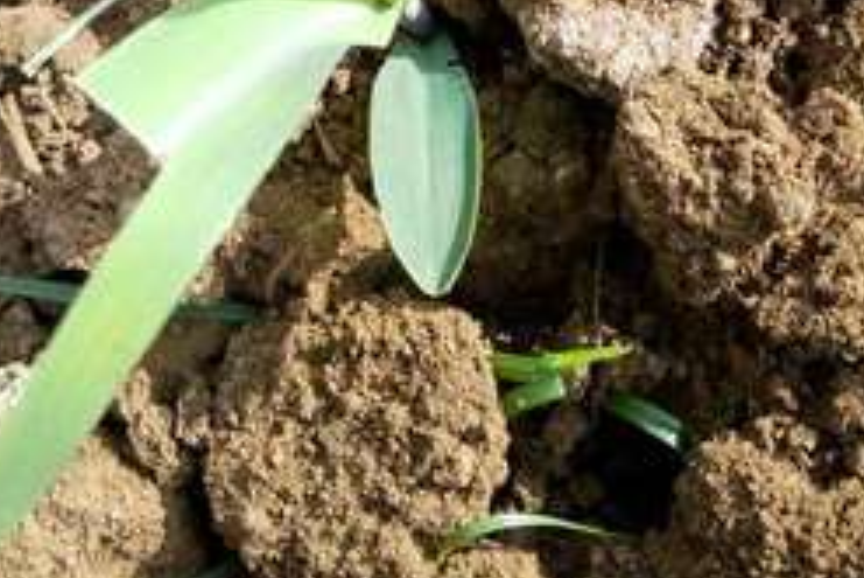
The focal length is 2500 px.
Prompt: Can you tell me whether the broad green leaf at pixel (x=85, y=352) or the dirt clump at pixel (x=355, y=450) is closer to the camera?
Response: the broad green leaf

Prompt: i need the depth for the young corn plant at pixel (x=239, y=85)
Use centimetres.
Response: 30.7 cm

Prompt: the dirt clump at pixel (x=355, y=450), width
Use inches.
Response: 1.5 in

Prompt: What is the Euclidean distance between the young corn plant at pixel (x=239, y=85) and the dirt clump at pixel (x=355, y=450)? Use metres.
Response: 0.059 m

